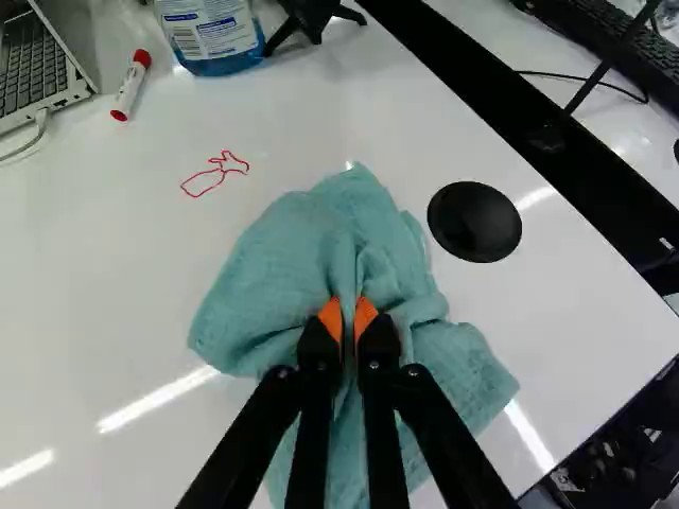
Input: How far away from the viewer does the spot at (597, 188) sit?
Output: 288 mm
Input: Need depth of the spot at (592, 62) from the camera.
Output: 326 mm
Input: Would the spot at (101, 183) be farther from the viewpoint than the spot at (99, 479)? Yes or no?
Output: yes
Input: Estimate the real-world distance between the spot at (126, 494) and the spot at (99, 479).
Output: 24 mm
